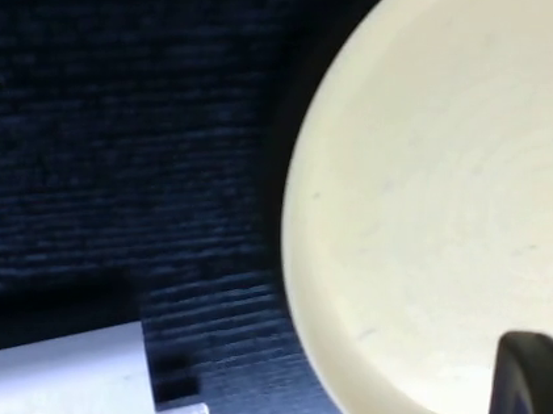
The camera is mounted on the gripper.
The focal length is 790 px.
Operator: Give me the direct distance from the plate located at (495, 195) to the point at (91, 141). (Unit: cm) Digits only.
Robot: 14.1
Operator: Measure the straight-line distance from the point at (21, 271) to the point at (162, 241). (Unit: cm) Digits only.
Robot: 4.6
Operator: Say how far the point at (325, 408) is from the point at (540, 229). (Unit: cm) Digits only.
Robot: 10.0
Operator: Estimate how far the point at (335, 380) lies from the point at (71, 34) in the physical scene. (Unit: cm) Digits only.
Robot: 14.2
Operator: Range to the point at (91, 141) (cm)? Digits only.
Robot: 25.2
